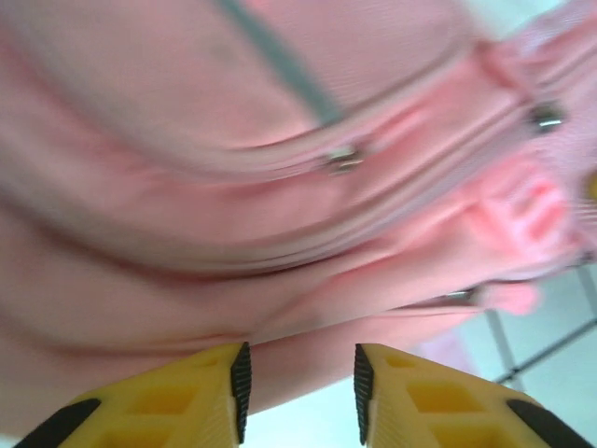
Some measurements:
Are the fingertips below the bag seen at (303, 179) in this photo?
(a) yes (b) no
(a)
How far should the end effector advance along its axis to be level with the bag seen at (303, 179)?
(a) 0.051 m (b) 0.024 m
(a)
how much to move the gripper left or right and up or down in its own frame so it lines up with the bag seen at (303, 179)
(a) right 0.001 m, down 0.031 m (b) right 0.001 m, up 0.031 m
(b)
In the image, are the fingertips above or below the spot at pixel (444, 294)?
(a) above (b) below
(b)
